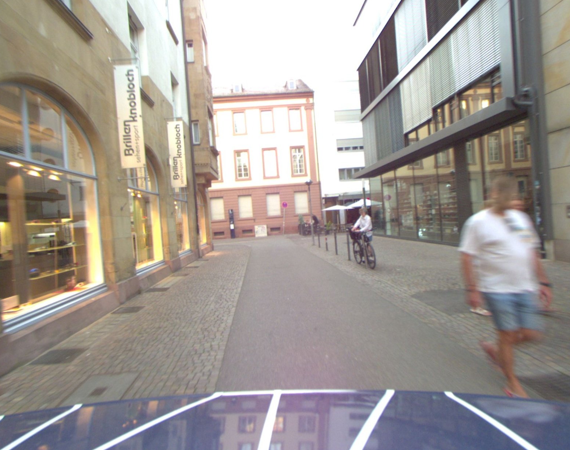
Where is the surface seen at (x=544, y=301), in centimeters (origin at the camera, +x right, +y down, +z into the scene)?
(210, 62, 275)

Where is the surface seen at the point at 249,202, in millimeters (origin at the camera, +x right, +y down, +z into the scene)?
(-3482, -2173, 32328)

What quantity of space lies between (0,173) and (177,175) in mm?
6570

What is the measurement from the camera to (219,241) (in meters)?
30.7

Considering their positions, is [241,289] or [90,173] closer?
[90,173]

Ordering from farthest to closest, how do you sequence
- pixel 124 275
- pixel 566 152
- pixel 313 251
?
pixel 313 251
pixel 566 152
pixel 124 275

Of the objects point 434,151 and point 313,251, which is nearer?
point 434,151

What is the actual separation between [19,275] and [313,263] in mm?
9085

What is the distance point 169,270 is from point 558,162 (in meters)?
10.6

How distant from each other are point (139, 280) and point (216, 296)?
2.10 meters

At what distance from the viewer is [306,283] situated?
864 centimetres

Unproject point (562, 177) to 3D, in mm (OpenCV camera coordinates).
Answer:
(6388, -1092, 7809)

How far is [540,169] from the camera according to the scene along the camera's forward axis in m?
8.14

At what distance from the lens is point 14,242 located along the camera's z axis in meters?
4.58

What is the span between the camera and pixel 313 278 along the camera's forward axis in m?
9.26

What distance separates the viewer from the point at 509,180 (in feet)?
36.6

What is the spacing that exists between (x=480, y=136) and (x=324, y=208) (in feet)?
73.2

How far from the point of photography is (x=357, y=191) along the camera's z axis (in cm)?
3279

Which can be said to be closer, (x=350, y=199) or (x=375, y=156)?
(x=375, y=156)

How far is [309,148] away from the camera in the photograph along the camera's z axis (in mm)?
32335

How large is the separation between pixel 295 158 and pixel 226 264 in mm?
21446

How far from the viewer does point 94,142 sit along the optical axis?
6090 mm

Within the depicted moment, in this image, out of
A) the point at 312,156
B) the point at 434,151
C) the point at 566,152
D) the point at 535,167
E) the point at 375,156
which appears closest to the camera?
the point at 566,152
